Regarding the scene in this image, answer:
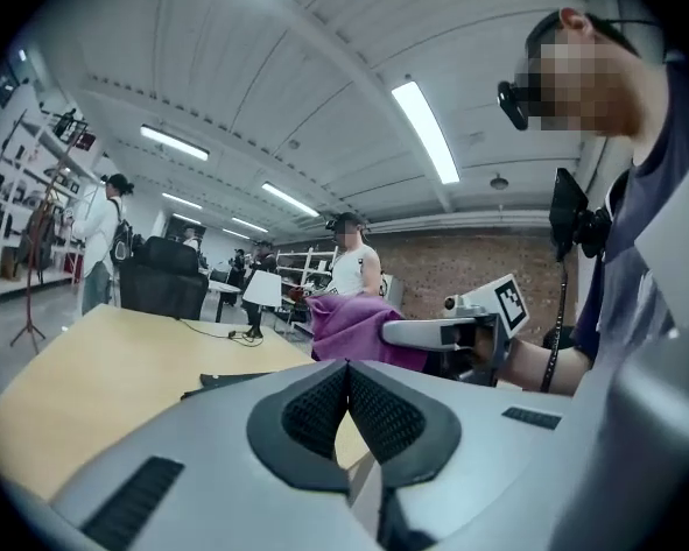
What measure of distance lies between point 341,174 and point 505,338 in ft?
9.741

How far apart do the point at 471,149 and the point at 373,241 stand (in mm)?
2550

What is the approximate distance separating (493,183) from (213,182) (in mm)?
5014

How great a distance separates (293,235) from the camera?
526.0 cm

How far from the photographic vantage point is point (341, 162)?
7.578 feet

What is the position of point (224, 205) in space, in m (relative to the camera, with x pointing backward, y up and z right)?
(-4.546, 2.123, -3.640)

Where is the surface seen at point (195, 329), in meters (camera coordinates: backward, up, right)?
(-0.704, -0.267, -0.741)

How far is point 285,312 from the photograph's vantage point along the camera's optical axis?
346.5 cm

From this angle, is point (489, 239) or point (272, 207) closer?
point (489, 239)

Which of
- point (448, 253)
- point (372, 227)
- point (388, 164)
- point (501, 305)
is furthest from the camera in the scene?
point (372, 227)

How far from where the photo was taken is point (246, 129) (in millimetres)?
1812

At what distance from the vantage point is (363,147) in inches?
76.37

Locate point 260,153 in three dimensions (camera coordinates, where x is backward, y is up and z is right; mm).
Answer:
(-2216, 1863, -1276)

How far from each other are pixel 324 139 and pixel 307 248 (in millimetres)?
3251

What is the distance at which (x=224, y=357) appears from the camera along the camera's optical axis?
22.71 inches

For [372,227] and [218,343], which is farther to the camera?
[372,227]

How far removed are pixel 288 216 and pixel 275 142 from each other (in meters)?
2.671

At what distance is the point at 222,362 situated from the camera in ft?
1.738

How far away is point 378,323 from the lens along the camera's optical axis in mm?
178

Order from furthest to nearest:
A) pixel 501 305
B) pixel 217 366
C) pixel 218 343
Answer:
pixel 218 343
pixel 217 366
pixel 501 305

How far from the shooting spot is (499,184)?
1348 millimetres

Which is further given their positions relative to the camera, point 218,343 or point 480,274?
point 480,274

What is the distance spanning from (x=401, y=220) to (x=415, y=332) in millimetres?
3179
